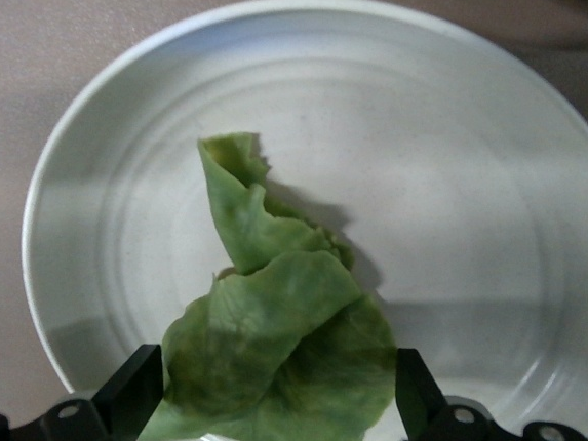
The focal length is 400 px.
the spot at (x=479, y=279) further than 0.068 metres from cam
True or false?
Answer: True
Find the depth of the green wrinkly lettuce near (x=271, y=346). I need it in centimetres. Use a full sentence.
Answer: The green wrinkly lettuce near (x=271, y=346) has a depth from the camera of 12.7 centimetres.
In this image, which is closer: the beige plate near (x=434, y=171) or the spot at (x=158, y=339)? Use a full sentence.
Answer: Of the two, the beige plate near (x=434, y=171) and the spot at (x=158, y=339), the one nearest the camera is the beige plate near (x=434, y=171).
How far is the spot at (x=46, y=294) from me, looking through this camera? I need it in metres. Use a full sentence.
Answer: The spot at (x=46, y=294) lies at roughly 0.143 metres from the camera.
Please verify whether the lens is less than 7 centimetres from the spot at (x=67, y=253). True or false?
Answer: False
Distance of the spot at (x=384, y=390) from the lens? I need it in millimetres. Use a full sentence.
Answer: The distance from the camera to the spot at (x=384, y=390) is 146 millimetres.
